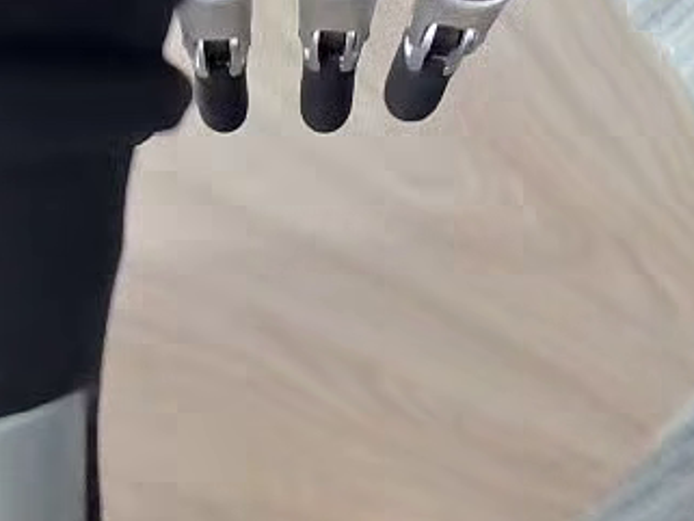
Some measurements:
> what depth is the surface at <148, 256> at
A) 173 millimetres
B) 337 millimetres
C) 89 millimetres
B)
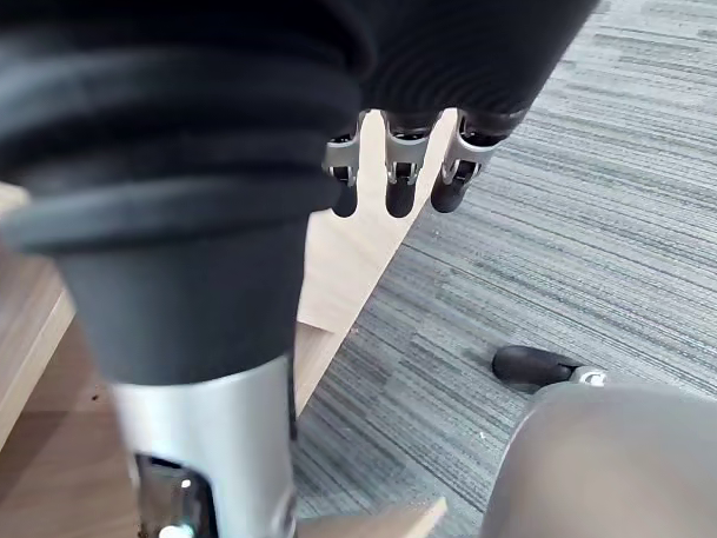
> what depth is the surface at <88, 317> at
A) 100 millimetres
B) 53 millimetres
B)
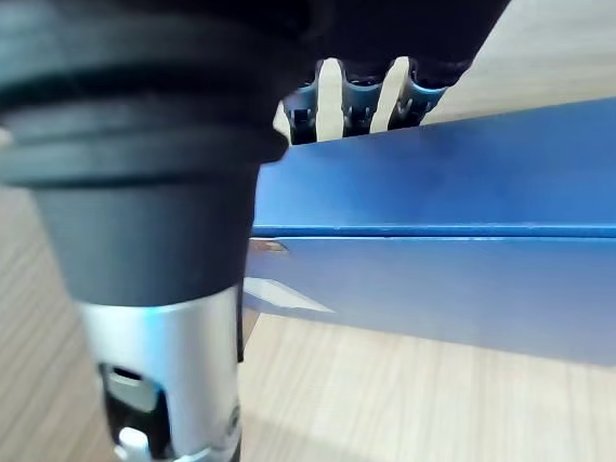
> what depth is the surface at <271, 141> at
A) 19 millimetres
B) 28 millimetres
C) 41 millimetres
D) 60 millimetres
D)
